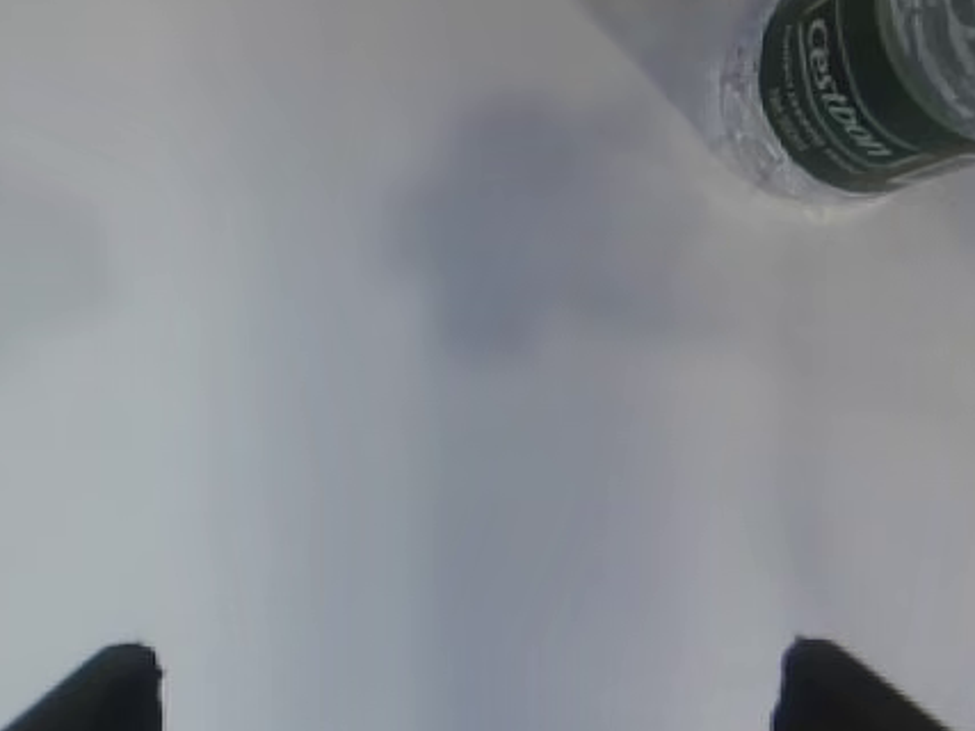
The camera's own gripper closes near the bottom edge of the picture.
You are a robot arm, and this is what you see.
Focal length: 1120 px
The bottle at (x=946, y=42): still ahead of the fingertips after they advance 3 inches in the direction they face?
Yes

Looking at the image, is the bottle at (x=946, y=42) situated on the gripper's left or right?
Right

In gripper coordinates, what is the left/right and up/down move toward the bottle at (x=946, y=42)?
Right by 3.6 inches, up by 2.5 inches

